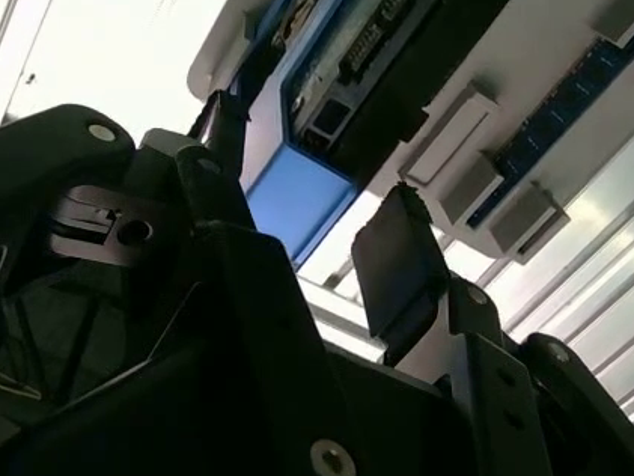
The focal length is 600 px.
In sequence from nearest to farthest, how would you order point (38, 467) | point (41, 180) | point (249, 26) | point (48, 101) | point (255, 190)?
point (38, 467) < point (41, 180) < point (255, 190) < point (249, 26) < point (48, 101)

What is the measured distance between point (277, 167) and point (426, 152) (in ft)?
0.583

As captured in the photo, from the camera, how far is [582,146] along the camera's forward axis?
0.318 metres

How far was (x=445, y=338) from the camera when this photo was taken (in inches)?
4.36

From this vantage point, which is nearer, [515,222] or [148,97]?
[148,97]

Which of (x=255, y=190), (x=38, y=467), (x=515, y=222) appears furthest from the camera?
(x=515, y=222)

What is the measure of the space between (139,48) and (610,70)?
216 millimetres

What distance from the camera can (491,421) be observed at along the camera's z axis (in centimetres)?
8.5

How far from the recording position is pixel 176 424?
2.74 inches

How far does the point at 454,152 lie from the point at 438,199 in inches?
1.14

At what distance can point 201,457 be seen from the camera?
68 mm

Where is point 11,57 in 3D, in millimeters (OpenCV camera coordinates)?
(-147, -87, 272)

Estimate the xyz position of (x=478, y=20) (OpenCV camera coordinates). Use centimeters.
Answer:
(3.4, -4.6, 12.7)

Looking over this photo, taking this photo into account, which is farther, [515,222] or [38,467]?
[515,222]

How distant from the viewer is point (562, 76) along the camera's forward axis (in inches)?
11.56

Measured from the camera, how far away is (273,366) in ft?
0.237

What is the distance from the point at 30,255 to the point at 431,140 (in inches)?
9.35

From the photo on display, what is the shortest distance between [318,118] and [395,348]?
0.054m

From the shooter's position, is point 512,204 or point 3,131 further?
point 512,204

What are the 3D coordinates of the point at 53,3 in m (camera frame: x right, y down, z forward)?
(-0.121, -0.108, 0.261)

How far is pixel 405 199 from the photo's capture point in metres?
0.150

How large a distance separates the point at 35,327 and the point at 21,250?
4.522ft

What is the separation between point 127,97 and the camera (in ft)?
0.948
